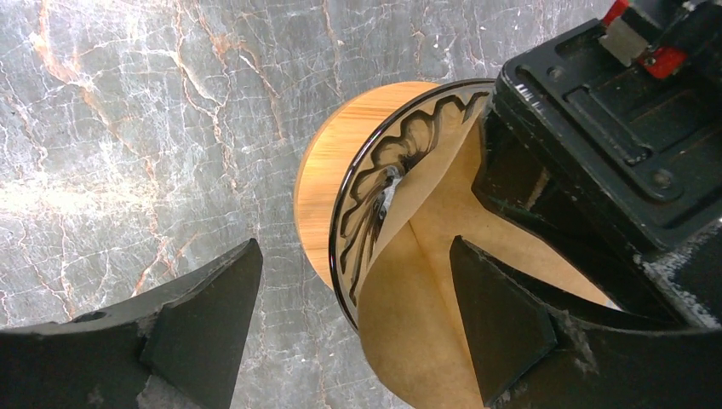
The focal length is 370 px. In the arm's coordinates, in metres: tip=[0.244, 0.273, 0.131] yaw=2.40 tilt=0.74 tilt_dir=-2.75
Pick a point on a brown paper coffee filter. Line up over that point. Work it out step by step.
Brown paper coffee filter: at (412, 336)
Spot straight below the gripper: (355, 247)
Error right in the picture: about 0.008 m
Error up in the picture: about -0.022 m
Picture right, in the arm's axes = (cos(yaw), sin(yaw)) = (cos(2.40), sin(2.40)) = (-0.737, 0.675)
Picture up, in the arm's axes = (-sin(yaw), cos(yaw)) = (-0.675, -0.737)
Move = error right * picture right + error up * picture up = 0.008 * (-0.737, 0.675) + (-0.022) * (-0.675, -0.737) = (0.009, 0.022) m
Goal = tip + move = (0.244, 0.273) + (0.009, 0.022) = (0.253, 0.295) m
Distance to move = sqrt(0.009^2 + 0.022^2) = 0.024 m
Lined up before the move (within 0.02 m)? 0.024 >= 0.02, so no
